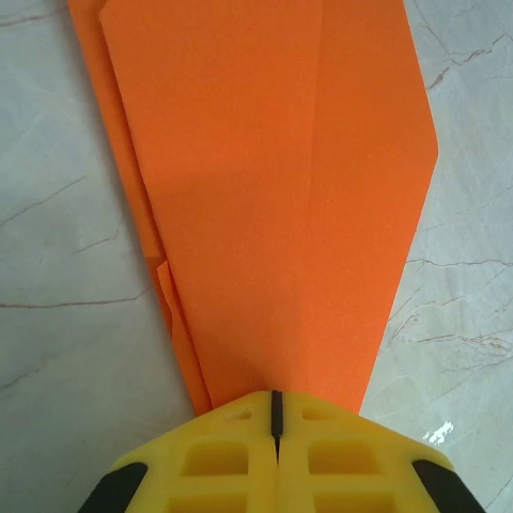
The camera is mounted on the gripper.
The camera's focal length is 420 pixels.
Input: How far must you still advance to be level with the orange sheet @ (278,114)? A rough figure will do.
Output: 3 cm
